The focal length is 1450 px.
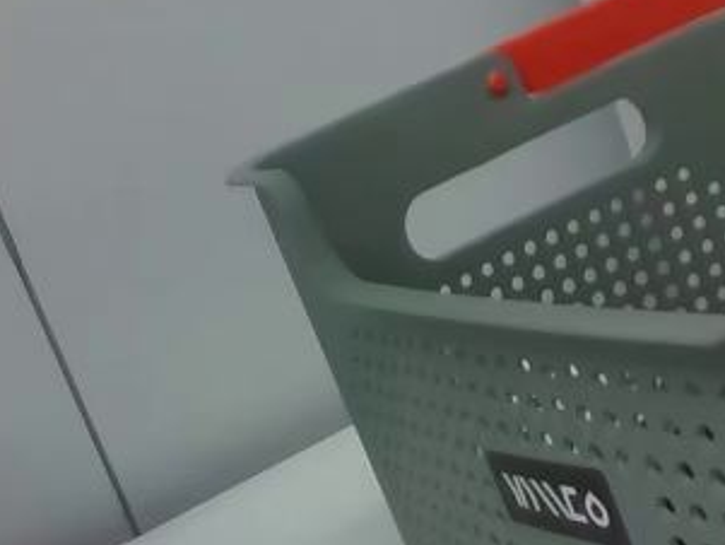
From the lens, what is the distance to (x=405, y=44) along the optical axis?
0.873 meters

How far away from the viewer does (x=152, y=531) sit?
788 millimetres

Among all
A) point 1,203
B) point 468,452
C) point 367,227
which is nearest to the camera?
point 468,452

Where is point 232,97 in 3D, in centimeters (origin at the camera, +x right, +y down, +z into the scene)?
(-7.5, -10.0, 83.9)

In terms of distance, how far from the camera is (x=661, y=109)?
1.930ft

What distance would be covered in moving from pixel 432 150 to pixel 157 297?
1.060 ft

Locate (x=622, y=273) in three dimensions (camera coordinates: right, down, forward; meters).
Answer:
(0.103, 0.001, 0.589)

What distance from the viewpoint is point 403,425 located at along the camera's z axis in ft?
1.484

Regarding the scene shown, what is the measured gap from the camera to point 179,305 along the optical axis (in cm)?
84.1

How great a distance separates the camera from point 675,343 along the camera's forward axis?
292mm

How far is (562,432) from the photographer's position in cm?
35.7

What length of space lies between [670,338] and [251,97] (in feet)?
1.885

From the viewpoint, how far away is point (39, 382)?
0.815 m

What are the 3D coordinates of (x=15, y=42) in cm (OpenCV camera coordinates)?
(-18.8, -12.5, 79.1)

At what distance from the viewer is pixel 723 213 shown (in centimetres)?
60.0

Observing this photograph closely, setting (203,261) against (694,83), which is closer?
(694,83)

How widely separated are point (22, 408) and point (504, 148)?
1.208 feet

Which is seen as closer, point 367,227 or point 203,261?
point 367,227

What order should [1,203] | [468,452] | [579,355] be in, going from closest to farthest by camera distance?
1. [579,355]
2. [468,452]
3. [1,203]

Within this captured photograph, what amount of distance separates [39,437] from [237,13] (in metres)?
0.266

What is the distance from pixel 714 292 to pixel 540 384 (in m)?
0.264

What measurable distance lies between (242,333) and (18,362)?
0.132 metres
